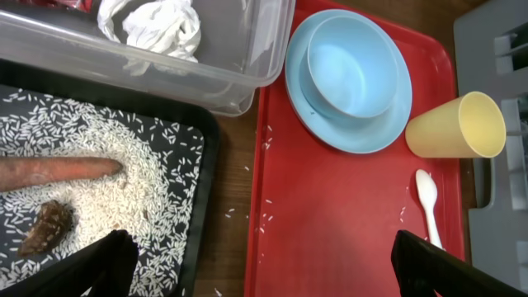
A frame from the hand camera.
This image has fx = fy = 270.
[request] To make more packing room between the gripper and the yellow cup, which direction should the yellow cup be pushed, as seen from the camera, left or right?
[reply] right
[request] Shifting the gripper to the camera's right: is that moving closer to the yellow cup?
[reply] yes
[request] For a grab at the centre of this view, which way would the grab be too far relative to the light-blue bowl at (349,68), right or left?
[reply] left
